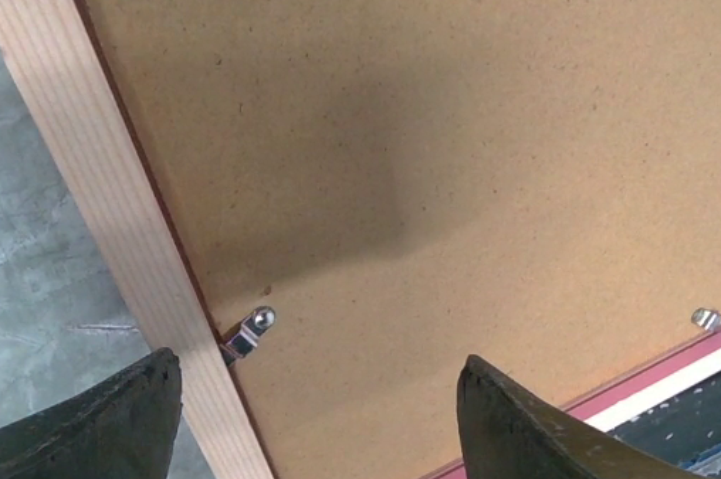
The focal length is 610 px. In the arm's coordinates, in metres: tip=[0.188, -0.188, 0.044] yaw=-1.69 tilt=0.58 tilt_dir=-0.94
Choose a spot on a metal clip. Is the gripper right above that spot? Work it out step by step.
Metal clip: at (247, 332)
Going straight down, the gripper lands at: (274, 302)
Offset right in the image: about -0.008 m
Offset up in the image: about -0.007 m
Image right, in the arm's axes = (cos(yaw), sin(yaw)) = (cos(-1.69), sin(-1.69)) = (-0.119, -0.993)
Image up, in the arm's axes = (-sin(yaw), cos(yaw)) = (0.993, -0.119)
Move = offset right * image right + offset up * image up = -0.008 * (-0.119, -0.993) + (-0.007) * (0.993, -0.119) = (-0.006, 0.009) m
Goal = tip + move = (0.188, -0.188) + (-0.006, 0.009) = (0.182, -0.179) m
Distance to move = sqrt((-0.006)^2 + 0.009^2) = 0.011 m
Lined up (within 0.02 m)? 0.011 < 0.02, so yes
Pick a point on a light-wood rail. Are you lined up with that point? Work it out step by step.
Light-wood rail: at (115, 218)
Going straight down, the gripper lands at: (274, 302)
Offset right in the image: about -0.038 m
Offset up in the image: about 0.033 m
Image right, in the arm's axes = (cos(yaw), sin(yaw)) = (cos(-1.69), sin(-1.69)) = (-0.119, -0.993)
Image up, in the arm's axes = (-sin(yaw), cos(yaw)) = (0.993, -0.119)
Move = offset right * image right + offset up * image up = -0.038 * (-0.119, -0.993) + 0.033 * (0.993, -0.119) = (0.037, 0.034) m
Goal = tip + move = (0.188, -0.188) + (0.037, 0.034) = (0.225, -0.154) m
Distance to move = sqrt(0.037^2 + 0.034^2) = 0.050 m
Lined up (within 0.02 m)? 0.050 >= 0.02, so no
